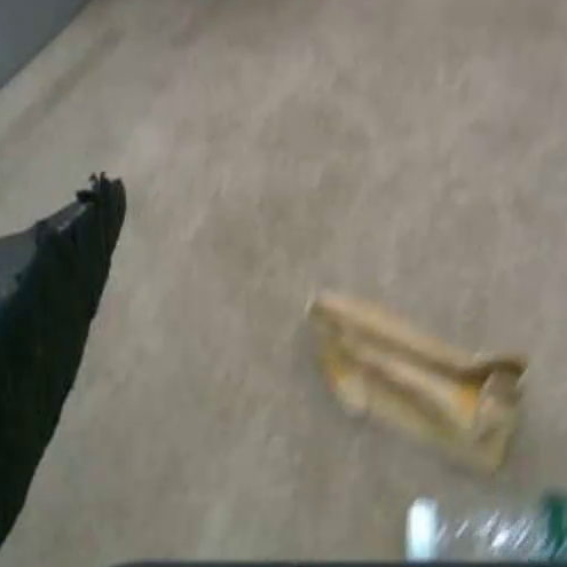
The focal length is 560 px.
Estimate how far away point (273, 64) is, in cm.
85.6
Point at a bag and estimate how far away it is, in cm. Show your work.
Position in the image: (424, 377)
Edge pixels: (316, 348), (517, 420)
Span in pixels = sqrt((517 - 316)^2 + (420 - 348)^2) = 214 px
Physical span: about 17.6 cm
Distance = focal length * physical span / span in pixels = 560 * 17.6 / 214 = 46.1 cm
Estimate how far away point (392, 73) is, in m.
0.815
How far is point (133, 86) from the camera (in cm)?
84.9
